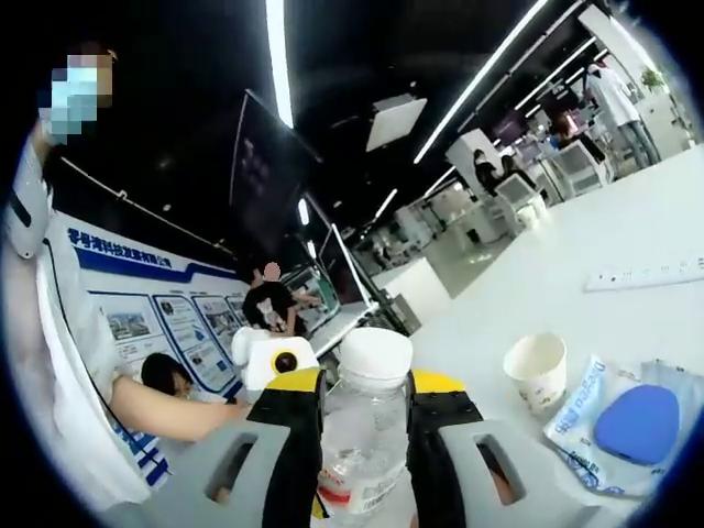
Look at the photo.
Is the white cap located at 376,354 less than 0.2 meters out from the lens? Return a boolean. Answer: True
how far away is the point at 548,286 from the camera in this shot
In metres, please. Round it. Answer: 0.4
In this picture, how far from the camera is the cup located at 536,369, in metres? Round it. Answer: 0.2
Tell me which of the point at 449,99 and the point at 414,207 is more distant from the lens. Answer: point at 414,207
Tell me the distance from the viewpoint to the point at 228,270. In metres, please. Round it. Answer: 4.3
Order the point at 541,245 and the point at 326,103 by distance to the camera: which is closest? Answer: point at 541,245
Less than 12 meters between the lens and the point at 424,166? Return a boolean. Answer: True
